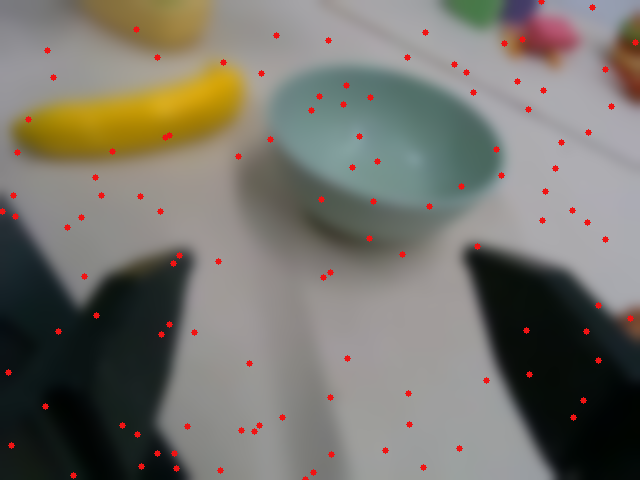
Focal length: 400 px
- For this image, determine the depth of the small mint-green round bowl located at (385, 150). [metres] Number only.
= 0.266
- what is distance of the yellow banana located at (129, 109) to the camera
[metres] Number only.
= 0.228
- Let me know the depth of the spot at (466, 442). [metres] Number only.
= 0.163
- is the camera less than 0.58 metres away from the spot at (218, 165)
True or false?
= True.
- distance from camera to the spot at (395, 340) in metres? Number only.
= 0.192
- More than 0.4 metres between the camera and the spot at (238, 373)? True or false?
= False.
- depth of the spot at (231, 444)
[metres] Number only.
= 0.153
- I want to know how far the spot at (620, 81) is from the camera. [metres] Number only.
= 0.475
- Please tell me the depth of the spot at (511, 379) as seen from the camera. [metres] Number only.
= 0.081
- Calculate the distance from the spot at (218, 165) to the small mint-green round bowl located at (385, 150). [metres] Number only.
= 0.111
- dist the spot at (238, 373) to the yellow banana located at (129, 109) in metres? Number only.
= 0.163
